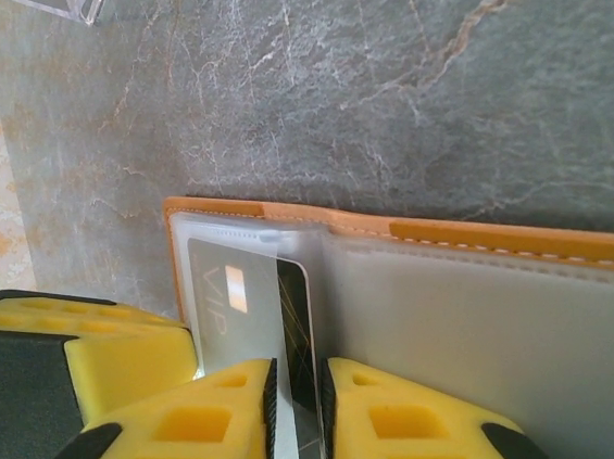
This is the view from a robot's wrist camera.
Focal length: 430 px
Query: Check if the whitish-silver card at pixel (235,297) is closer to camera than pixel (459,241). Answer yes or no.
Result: no
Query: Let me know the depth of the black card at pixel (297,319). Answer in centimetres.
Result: 9.0
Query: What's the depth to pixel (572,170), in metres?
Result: 0.057
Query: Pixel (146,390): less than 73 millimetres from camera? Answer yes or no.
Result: no
